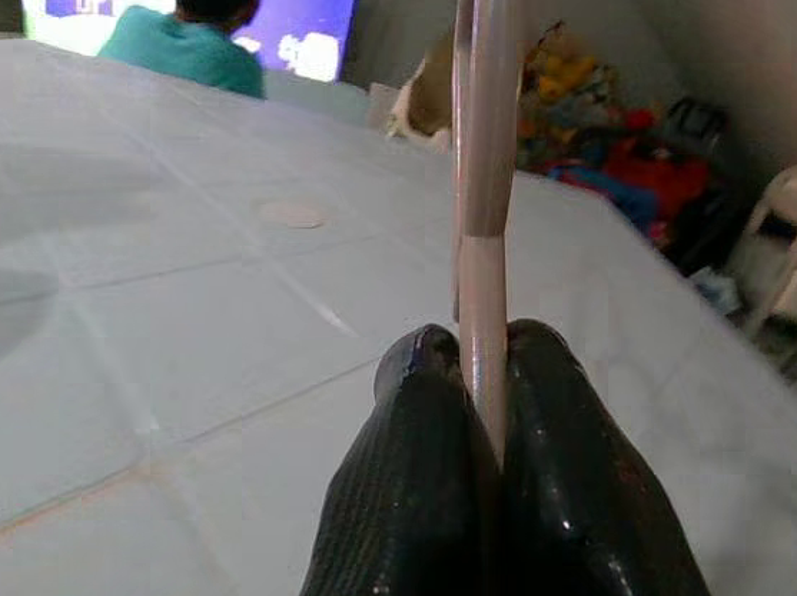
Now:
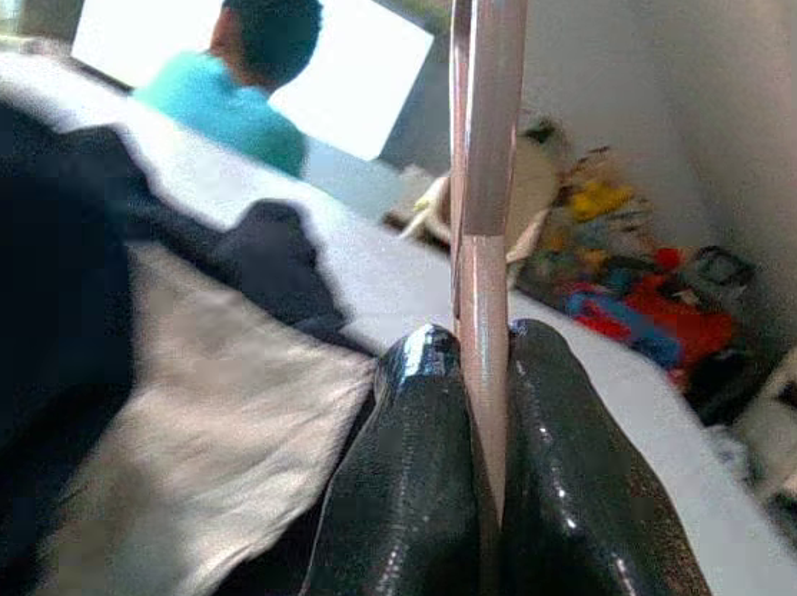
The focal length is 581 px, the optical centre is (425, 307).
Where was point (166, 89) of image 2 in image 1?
[125, 44]
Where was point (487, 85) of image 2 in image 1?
moved
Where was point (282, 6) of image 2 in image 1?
out of view
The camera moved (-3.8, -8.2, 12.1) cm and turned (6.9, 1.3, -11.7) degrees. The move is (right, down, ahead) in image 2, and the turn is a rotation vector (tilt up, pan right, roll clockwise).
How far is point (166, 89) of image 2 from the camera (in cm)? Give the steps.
In image 1: (125, 44)
Lens distortion: small
With the camera's turn undone = (125, 44) rotated by (-6.9, -1.3, 11.7) degrees = (175, 68)
Parallax in y = 68 - 89 = -21 px
Pixels from centre = 68 - 307 = -239 px
Depth = (focal length · move down - pixels from centre · move ahead) / parallax = (581 · (-8.2) - (-239) · 12.1) / (-21) = (-4764.2 - (-2891.9)) / (-21) = -1872.3 / (-21) = 89.2 cm
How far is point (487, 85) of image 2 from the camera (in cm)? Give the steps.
In image 1: it moved, so can't triangulate
Estimated depth ≈ 8.5 cm
